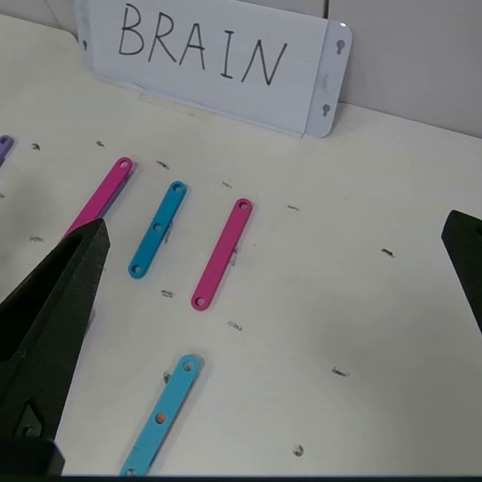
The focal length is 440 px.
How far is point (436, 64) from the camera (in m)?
0.42
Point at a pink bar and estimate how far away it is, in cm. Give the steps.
Pixel: (234, 226)
Opposite edges: (197, 310), (246, 199)
Size in pixels = √((246 - 197)² + (310 - 199)²) = 121 px
Actual size ≈ 13.0 cm
Depth = focal length × actual size / size in pixels = 440 × 13.0 / 121 = 47.3 cm
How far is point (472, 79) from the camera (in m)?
0.42
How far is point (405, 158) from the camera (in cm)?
47.2
